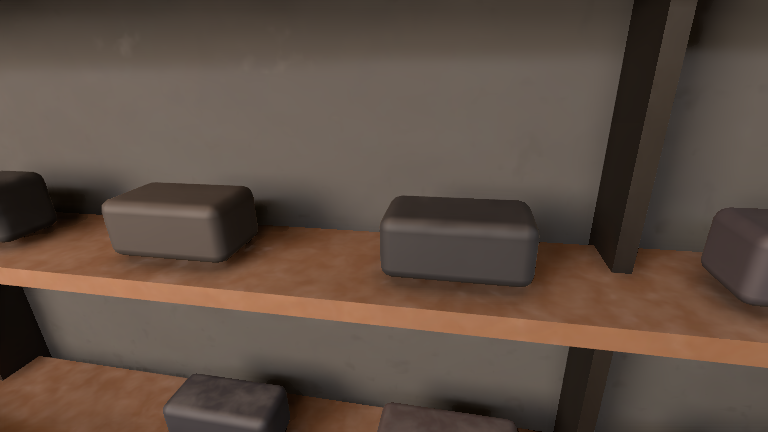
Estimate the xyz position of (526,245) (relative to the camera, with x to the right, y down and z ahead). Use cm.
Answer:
(19.4, 4.0, 53.8)

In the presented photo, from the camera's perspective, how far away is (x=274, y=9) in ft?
2.342

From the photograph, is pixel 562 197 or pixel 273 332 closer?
pixel 562 197

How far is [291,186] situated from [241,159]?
0.121m

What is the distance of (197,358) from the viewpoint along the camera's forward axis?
1.098m

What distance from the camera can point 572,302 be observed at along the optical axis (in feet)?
1.842

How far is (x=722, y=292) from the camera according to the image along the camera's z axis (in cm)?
57.6

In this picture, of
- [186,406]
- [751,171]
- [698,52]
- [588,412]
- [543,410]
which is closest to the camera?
[698,52]

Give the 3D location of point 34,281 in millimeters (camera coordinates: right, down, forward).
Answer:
(-618, 116, 697)

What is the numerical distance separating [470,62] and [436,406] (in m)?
0.803

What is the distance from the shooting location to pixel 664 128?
0.545m

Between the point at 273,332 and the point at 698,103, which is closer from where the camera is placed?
the point at 698,103

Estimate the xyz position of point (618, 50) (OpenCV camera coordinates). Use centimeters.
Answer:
(37.6, -26.5, 63.2)

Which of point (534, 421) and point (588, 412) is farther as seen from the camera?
point (534, 421)

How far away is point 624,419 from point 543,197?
56.9 cm

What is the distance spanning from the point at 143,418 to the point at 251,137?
2.459 feet

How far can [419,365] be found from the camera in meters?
0.950

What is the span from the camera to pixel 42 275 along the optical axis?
687 mm

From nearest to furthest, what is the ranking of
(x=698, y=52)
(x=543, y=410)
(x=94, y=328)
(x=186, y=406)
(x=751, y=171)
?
(x=698, y=52)
(x=751, y=171)
(x=186, y=406)
(x=543, y=410)
(x=94, y=328)

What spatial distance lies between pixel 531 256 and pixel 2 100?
118.6 centimetres

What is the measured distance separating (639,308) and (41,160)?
4.175 ft

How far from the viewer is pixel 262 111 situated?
79.1 cm

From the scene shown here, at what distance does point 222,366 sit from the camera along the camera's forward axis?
1.089 meters
